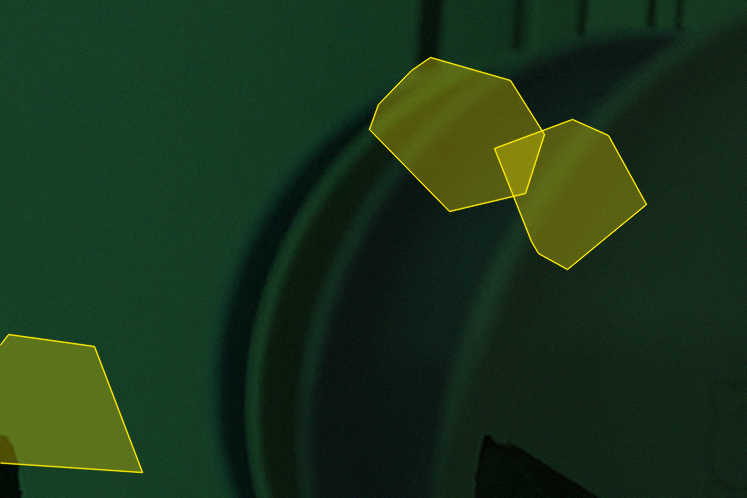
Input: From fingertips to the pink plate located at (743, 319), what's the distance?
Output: Approx. 111 mm.
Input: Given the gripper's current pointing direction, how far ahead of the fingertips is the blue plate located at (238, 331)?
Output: Approx. 88 mm.
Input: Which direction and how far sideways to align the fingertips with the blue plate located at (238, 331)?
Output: 6 mm to the left.
